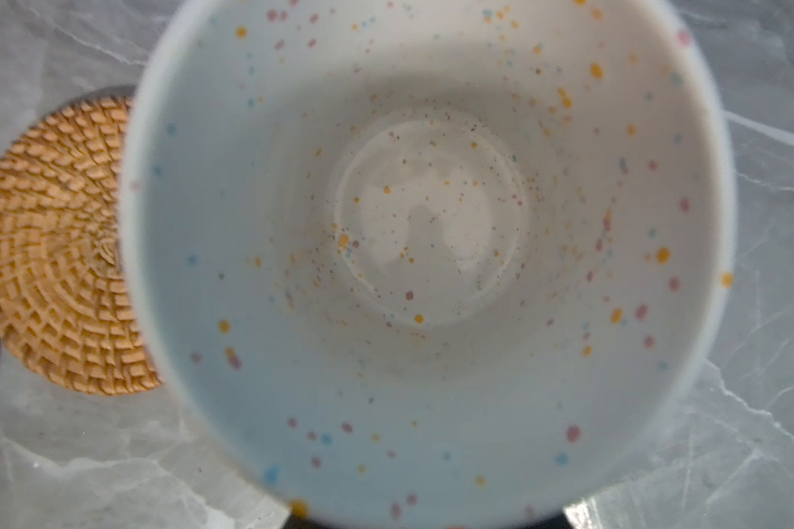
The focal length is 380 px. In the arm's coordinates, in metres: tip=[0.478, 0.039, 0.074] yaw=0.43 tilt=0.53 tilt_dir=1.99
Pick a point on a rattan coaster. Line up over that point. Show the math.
Rattan coaster: at (45, 255)
Where the gripper would land: (429, 351)
Error right in the picture ≈ -0.147 m
Error up in the picture ≈ 0.038 m
Picture right, in the arm's axes = (cos(yaw), sin(yaw)) = (cos(0.43), sin(0.43)) = (0.909, 0.417)
Picture up, in the arm's axes = (-sin(yaw), cos(yaw)) = (-0.417, 0.909)
Move = error right × picture right + error up × picture up = -0.147 × (0.909, 0.417) + 0.038 × (-0.417, 0.909) = (-0.149, -0.027) m
New position = tip + move = (0.478, 0.039) + (-0.149, -0.027) = (0.329, 0.012) m
Distance to move = √((-0.149)² + (-0.027)²) = 0.151 m
Lined up before moving (within 0.02 m)? 0.151 ≥ 0.02, so no
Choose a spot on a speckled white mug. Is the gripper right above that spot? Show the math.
Speckled white mug: at (429, 200)
Where the gripper would land: (429, 351)
Error right in the picture ≈ 0.001 m
Error up in the picture ≈ 0.056 m
Picture right, in the arm's axes = (cos(yaw), sin(yaw)) = (cos(0.43), sin(0.43)) = (0.909, 0.417)
Picture up, in the arm's axes = (-sin(yaw), cos(yaw)) = (-0.417, 0.909)
Move = error right × picture right + error up × picture up = 0.001 × (0.909, 0.417) + 0.056 × (-0.417, 0.909) = (-0.022, 0.051) m
New position = tip + move = (0.478, 0.039) + (-0.022, 0.051) = (0.456, 0.090) m
Distance to move = √((-0.022)² + 0.051²) = 0.056 m
Lined up (within 0.02 m)? 0.056 ≥ 0.02, so no
